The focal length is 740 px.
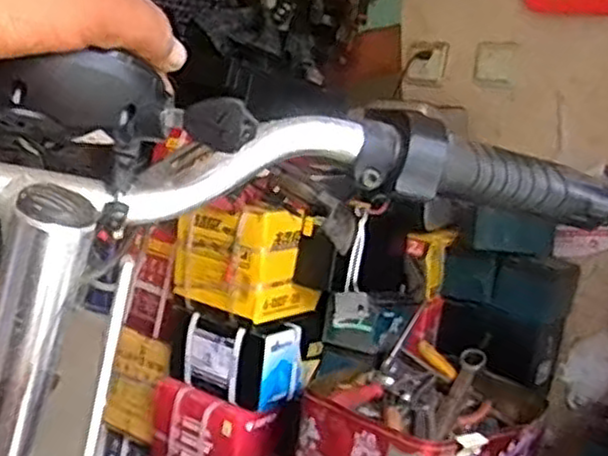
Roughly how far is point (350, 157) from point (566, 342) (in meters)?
1.212

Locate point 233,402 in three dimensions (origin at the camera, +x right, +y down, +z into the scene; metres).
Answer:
(-0.116, 0.287, 1.215)

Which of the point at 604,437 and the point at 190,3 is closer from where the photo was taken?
the point at 604,437

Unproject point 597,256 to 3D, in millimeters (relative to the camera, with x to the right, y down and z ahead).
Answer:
(566, 55, 1449)

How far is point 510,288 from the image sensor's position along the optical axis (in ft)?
4.531

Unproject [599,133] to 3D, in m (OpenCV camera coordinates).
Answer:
(0.575, -0.184, 1.462)

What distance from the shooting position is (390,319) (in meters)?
1.324

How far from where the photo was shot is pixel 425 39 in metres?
1.647

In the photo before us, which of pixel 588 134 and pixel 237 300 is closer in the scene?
pixel 237 300

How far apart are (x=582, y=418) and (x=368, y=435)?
585mm

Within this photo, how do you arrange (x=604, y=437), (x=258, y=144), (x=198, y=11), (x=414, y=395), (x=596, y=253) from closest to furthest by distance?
(x=258, y=144), (x=414, y=395), (x=604, y=437), (x=596, y=253), (x=198, y=11)

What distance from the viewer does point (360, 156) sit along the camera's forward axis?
40.2 centimetres

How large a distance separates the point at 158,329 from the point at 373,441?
53.3 centimetres

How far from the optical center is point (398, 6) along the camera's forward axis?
1.672 metres

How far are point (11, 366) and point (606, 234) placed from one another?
1.323 metres

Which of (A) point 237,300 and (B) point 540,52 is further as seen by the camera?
(B) point 540,52

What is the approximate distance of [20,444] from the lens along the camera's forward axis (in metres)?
0.346

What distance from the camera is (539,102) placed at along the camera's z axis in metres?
1.533

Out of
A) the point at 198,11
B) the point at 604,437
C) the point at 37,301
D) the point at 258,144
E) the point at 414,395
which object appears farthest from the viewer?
the point at 198,11

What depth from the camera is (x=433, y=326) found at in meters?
1.444

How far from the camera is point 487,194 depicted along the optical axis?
0.420 meters

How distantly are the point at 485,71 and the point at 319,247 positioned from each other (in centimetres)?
63.1

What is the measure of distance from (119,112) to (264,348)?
3.000ft
